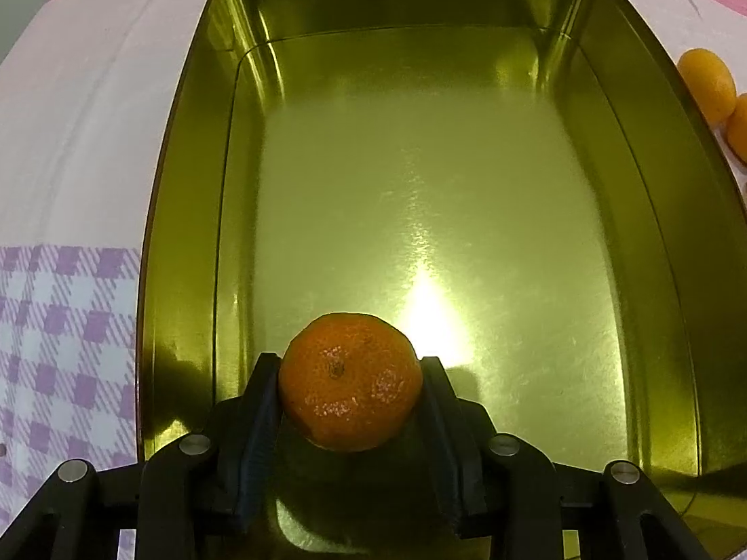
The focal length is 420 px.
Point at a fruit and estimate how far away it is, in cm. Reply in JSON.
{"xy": [351, 371], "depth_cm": 9.7}
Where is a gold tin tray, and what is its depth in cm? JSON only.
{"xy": [460, 145], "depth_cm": 15.2}
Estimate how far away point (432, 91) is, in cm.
16.2
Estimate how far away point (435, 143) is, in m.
0.15
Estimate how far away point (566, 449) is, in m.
0.11
